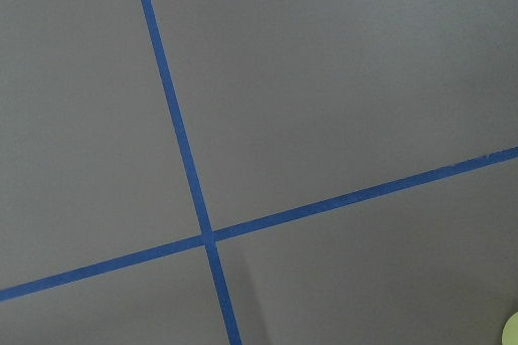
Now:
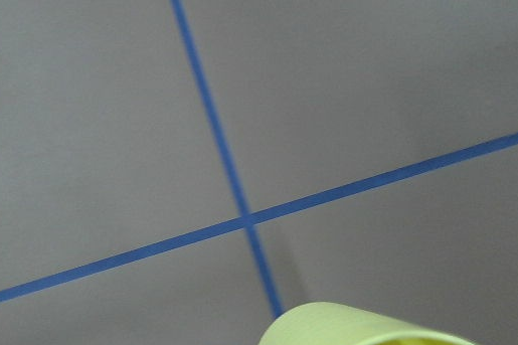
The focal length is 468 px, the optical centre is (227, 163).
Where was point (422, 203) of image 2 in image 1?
[373, 227]
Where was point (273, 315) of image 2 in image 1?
[230, 332]
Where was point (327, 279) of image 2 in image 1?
[284, 297]
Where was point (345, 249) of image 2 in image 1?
[302, 269]
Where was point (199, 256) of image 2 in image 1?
[158, 272]
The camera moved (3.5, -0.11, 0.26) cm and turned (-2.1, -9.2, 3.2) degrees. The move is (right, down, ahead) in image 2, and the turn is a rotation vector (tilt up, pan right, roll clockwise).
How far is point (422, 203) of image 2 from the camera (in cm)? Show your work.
Same point in image 1: (373, 227)
Lens distortion: small
Without the rotation = (373, 227) rotated by (2.1, 9.2, -3.2) degrees = (463, 202)
Disparity in x = 463 − 422 = 41 px
Pixels from centre = 463 − 227 = 236 px
Depth = (focal length × move right − pixels from centre × move ahead) ÷ disparity = (468 × 3.5 − 236 × 0.26) ÷ 41 = (1638 − 61.36) ÷ 41 = 1576.64 ÷ 41 = 38.5 cm
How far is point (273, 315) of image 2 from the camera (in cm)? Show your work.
Same point in image 1: (230, 332)
Lens distortion: small
Without the rotation = (230, 332) rotated by (2.1, 9.2, -3.2) degrees = (314, 313)
Disparity in x = 314 − 273 = 41 px
Pixels from centre = 314 − 227 = 87 px
Depth = (focal length × move right − pixels from centre × move ahead) ÷ disparity = (468 × 3.5 − 87 × 0.26) ÷ 41 = (1638 − 22.62) ÷ 41 = 1615.38 ÷ 41 = 39.4 cm
